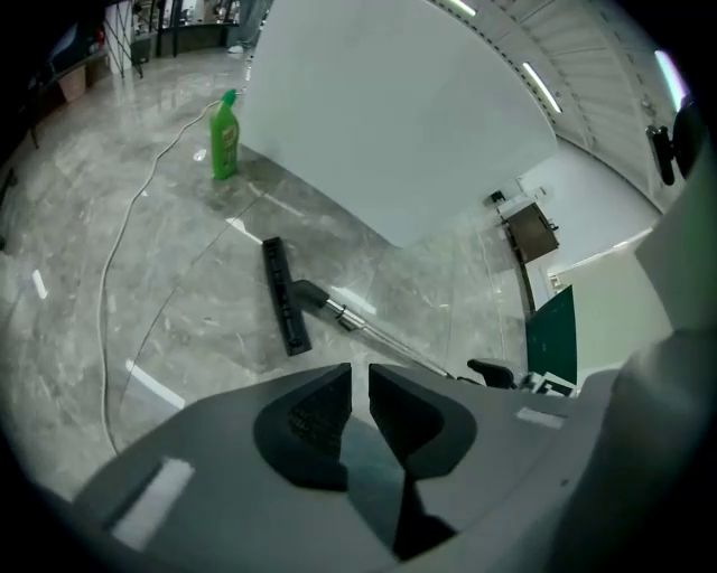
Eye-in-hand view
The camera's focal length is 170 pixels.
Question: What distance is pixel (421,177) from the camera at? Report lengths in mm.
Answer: About 365 mm

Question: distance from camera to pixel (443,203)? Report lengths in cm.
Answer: About 40.2 cm

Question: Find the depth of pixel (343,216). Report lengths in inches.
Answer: About 20.5 in

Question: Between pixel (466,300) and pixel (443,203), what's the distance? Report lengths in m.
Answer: About 0.560 m

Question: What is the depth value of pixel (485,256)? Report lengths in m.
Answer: About 1.140 m

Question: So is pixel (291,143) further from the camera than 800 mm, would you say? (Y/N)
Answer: N

